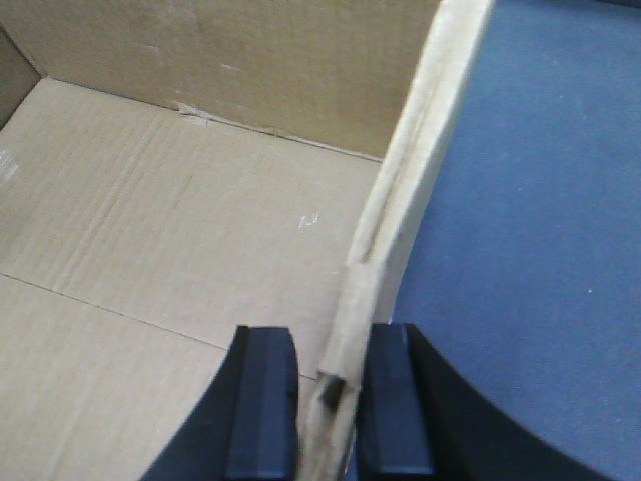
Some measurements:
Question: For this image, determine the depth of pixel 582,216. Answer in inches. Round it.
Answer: 20

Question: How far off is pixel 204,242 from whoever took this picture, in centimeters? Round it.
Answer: 32

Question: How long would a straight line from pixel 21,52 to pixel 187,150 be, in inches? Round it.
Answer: 5

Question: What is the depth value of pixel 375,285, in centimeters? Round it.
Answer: 10

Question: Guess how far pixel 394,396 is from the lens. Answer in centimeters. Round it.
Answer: 9

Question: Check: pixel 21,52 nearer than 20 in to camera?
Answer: yes

